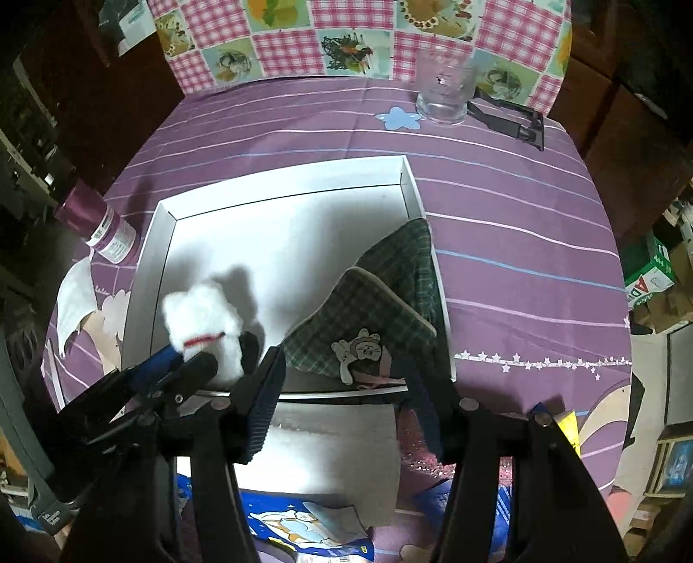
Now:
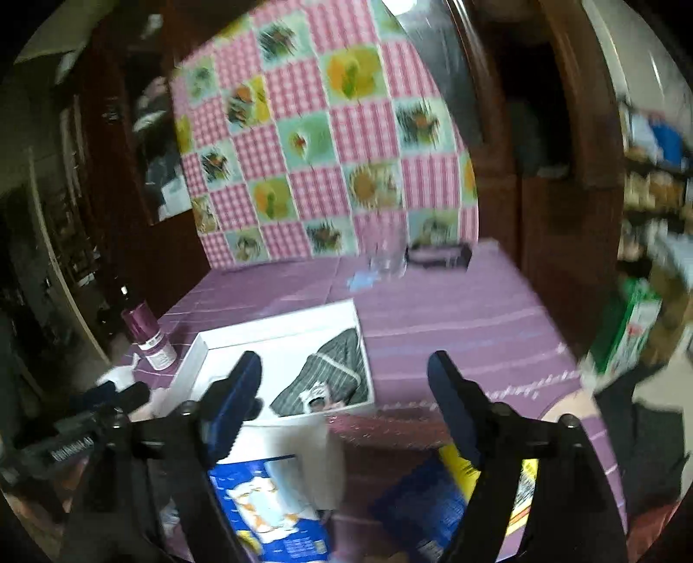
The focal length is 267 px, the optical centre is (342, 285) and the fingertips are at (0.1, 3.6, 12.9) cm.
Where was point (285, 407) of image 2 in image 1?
[307, 360]
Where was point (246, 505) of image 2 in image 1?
[279, 526]
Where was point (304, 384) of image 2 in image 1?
[339, 329]
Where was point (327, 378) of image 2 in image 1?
[383, 326]
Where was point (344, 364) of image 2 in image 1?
[415, 304]
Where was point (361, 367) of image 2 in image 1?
[439, 309]
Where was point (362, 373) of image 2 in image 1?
[441, 321]
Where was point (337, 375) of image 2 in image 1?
[403, 325]
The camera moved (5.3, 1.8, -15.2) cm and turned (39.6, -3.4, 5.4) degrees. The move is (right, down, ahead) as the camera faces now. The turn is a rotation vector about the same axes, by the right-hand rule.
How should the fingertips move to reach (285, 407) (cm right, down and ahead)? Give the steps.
In image 1: (307, 360)
Lens distortion: small
With the camera's turn undone = (307, 360) rotated by (-39.6, 3.4, -5.4) degrees = (330, 674)
Parallax in y = 674 − 407 = 267 px
Pixels from centre = 674 − 285 = 389 px
Depth = (focal length × move down − pixels from centre × move ahead) ÷ parallax = (267 × 1.8 − 389 × (-15.2)) ÷ 267 = (480.6 − (-5912.8)) ÷ 267 = 6393.4 ÷ 267 = 23.9 cm
Right of the camera ≈ -5.7 cm
Down from the camera ≈ 12.0 cm
From the fingertips = (right, down, depth) − fingertips = (-5.7, 12.0, 23.9) − (0.1, 3.6, 12.9) = (-5.8, 8.4, 11.0) cm
Would closing now pinch that exact spot? no
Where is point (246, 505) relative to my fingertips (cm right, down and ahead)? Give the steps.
In image 1: (279, 526)
Lens distortion: too large to triangulate
Estimated depth ≈ 13.9 cm
Right of the camera ≈ -7.2 cm
Down from the camera ≈ 16.5 cm
From the fingertips = (right, down, depth) − fingertips = (-7.2, 16.5, 13.9) − (0.1, 3.6, 12.9) = (-7.3, 12.9, 1.0) cm
Would closing now pinch that exact spot? no
